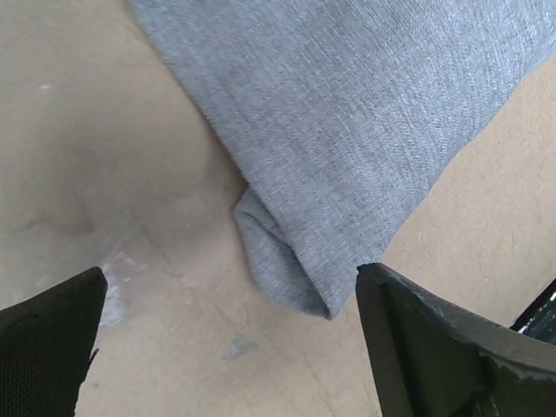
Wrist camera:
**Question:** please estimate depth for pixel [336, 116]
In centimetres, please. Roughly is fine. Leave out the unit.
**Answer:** 16

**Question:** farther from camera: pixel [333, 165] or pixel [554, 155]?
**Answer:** pixel [554, 155]

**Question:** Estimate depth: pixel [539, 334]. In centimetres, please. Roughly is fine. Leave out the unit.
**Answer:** 33

